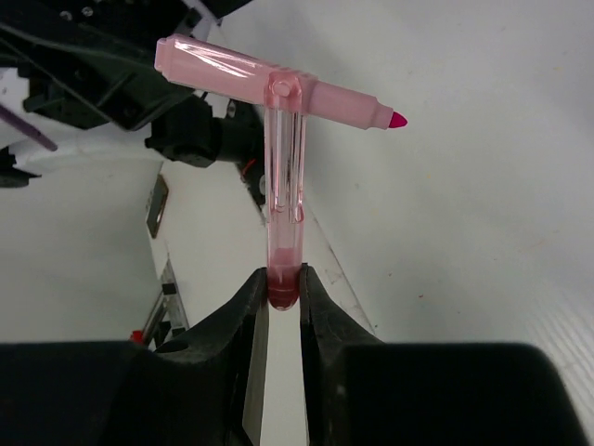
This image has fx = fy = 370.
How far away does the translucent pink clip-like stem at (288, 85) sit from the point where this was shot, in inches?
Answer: About 4.8 inches.
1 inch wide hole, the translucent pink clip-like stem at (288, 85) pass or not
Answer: Yes
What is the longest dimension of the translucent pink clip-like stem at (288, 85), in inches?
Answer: Around 3.3 inches, longest side.
